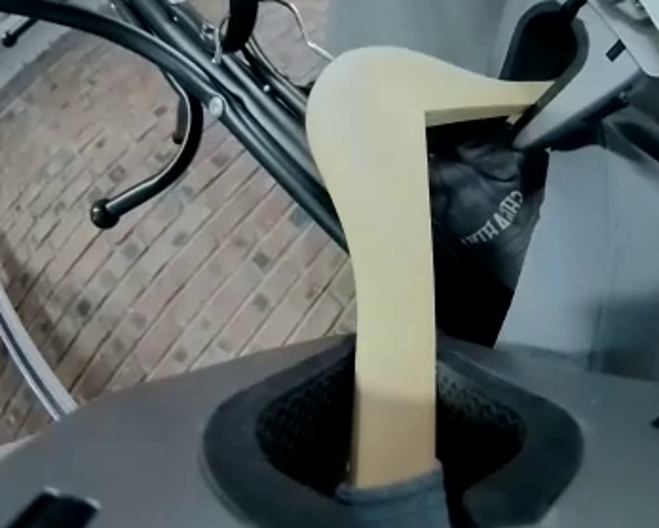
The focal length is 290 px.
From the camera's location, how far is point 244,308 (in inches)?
23.91

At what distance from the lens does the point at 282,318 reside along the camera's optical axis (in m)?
0.610

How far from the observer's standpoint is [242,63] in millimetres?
139

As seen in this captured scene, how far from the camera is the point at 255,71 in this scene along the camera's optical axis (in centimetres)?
14.4

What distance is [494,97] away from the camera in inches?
4.38

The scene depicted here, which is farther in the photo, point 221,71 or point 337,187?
point 221,71

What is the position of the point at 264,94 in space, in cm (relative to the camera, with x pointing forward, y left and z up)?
(14.2, 3.9, 9.2)

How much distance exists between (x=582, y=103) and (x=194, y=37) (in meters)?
0.224

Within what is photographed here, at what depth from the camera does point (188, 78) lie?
5.47 inches

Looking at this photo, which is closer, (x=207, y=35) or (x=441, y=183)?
(x=207, y=35)

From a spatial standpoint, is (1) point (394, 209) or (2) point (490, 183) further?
(2) point (490, 183)

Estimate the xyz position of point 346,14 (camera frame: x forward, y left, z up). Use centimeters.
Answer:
(32.2, -1.2, 36.5)

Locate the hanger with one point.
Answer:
(392,285)

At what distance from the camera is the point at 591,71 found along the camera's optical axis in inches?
3.11

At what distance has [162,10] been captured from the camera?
136mm

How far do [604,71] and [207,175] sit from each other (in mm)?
712

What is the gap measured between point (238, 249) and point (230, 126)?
19.79 inches

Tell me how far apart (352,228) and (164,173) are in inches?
5.92
